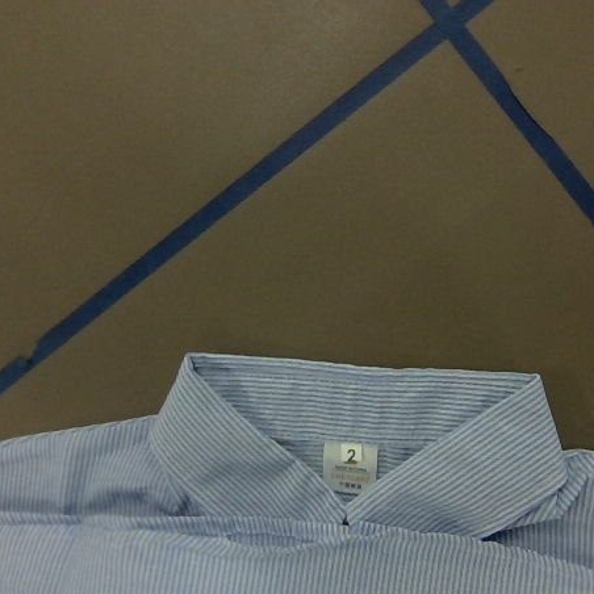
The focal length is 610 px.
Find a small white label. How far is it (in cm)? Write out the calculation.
Pixel: (350, 463)
Edge pixels: (323, 467), (376, 467)
Span in pixels = 376 - 323 = 53 px
Real span ≈ 2.5 cm
Distance from the camera = focal length · real span / span in pixels = 610 · 2.5 / 53 = 28.8 cm
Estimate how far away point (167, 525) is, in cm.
29.0
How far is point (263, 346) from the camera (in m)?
0.29
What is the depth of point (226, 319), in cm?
29.3
